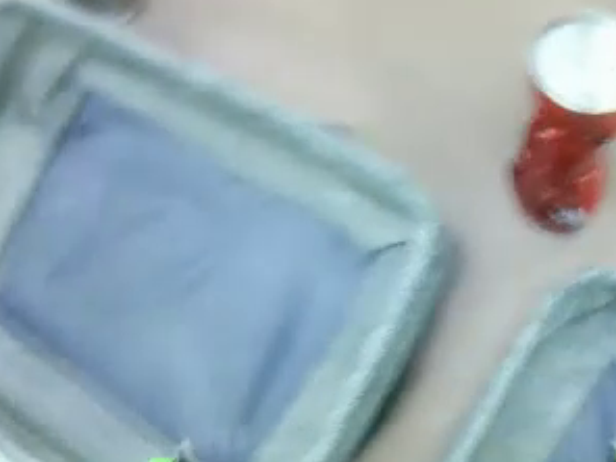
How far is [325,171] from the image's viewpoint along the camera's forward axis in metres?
0.376

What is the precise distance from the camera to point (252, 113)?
35.8 cm

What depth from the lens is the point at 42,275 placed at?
0.453 m

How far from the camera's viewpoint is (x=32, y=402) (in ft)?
1.333

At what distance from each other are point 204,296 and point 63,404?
10.4cm

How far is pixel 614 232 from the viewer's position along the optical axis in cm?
39.0

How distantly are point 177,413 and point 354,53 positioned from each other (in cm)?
23.7

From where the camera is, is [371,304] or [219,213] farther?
[219,213]

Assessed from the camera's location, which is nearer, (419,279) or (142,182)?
(419,279)

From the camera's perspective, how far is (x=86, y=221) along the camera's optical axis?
1.517 ft

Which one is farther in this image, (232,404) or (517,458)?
(232,404)

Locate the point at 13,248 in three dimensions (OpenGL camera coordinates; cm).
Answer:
(-18.7, -0.9, -45.6)

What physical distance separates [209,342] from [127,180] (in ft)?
0.379

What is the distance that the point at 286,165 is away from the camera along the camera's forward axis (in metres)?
0.405

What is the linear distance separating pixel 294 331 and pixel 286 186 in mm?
81

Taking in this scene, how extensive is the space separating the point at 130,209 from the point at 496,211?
0.219 meters

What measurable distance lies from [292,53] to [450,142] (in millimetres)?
115

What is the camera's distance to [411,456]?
391 mm

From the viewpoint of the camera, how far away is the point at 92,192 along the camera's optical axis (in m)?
0.466

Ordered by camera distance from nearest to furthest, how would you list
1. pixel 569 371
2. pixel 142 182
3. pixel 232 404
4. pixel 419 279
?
pixel 419 279 < pixel 569 371 < pixel 232 404 < pixel 142 182

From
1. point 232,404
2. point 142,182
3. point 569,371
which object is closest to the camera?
point 569,371

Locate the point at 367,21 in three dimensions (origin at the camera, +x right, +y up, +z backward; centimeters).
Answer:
(3.5, 12.9, -45.5)

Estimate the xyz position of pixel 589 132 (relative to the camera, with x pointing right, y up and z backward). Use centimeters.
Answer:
(11.7, 4.2, -30.0)
